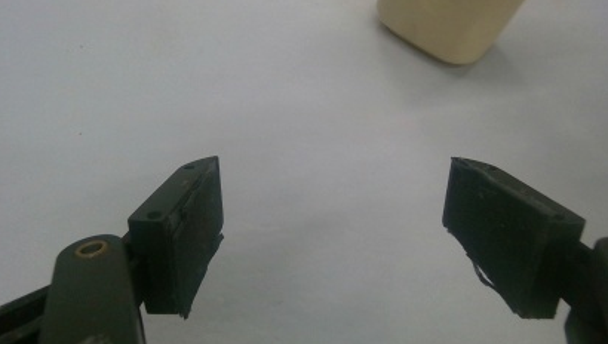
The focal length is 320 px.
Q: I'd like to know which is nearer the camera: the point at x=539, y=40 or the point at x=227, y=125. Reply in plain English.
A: The point at x=227, y=125 is nearer the lens.
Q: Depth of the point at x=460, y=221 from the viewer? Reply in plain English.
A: Its depth is about 9.1cm.
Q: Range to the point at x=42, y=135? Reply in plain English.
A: Its depth is about 14.8cm.
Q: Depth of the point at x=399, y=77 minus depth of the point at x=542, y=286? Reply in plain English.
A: 14.2cm.
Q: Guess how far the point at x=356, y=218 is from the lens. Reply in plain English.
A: Around 15.0cm.
